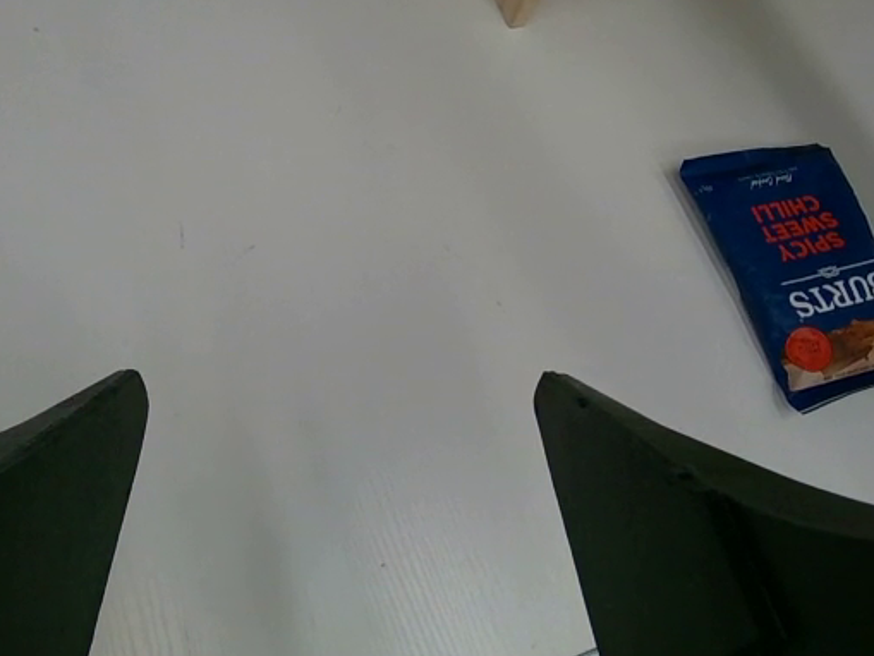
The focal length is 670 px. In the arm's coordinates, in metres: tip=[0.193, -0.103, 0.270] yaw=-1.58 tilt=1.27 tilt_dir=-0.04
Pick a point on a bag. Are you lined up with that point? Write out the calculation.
Bag: pixel (819, 287)
Spot straight below the gripper: (301, 510)
Offset right in the image ~ 0.351 m
Offset up in the image ~ 0.153 m
Image right, in the arm's axes = (cos(yaw), sin(yaw)) = (cos(-1.58), sin(-1.58)) = (-0.009, -1.000)
Image up, in the arm's axes = (-sin(yaw), cos(yaw)) = (1.000, -0.009)
Move = offset right * image right + offset up * image up = 0.351 * (-0.009, -1.000) + 0.153 * (1.000, -0.009) = (0.150, -0.352) m
Goal = tip + move = (0.193, -0.103) + (0.150, -0.352) = (0.343, -0.455) m
Length of the move = sqrt(0.150**2 + (-0.352)**2) = 0.383 m
Lined up (within 0.02 m)? 0.383 >= 0.02, so no
